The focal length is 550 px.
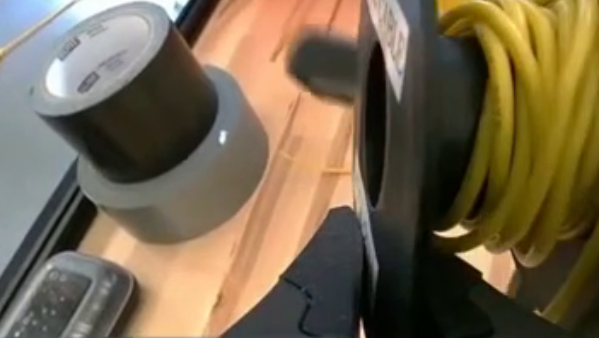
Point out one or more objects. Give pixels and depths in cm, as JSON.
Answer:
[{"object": "spool", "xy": [553, 89], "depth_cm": 9.4}]

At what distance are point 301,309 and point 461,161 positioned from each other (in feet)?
0.152

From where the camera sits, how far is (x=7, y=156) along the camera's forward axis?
2046 millimetres

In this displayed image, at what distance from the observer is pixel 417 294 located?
7.0 centimetres

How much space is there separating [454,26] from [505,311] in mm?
57

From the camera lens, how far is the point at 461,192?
98mm

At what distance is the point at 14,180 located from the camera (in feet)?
6.353

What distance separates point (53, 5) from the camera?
276.0 centimetres

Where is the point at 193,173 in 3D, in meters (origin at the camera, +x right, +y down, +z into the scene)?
(-0.071, 0.003, 0.372)

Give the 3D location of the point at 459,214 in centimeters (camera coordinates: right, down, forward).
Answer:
(2.9, 0.8, 9.9)

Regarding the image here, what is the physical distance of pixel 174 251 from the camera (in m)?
0.402

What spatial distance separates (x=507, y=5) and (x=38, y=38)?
2.857 metres

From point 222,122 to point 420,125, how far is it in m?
0.326

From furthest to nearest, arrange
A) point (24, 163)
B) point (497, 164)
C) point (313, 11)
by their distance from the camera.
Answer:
point (24, 163)
point (313, 11)
point (497, 164)

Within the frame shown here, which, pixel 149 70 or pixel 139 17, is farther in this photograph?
pixel 139 17

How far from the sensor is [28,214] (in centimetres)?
179.7

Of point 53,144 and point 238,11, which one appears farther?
point 53,144

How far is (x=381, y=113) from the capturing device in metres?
0.100
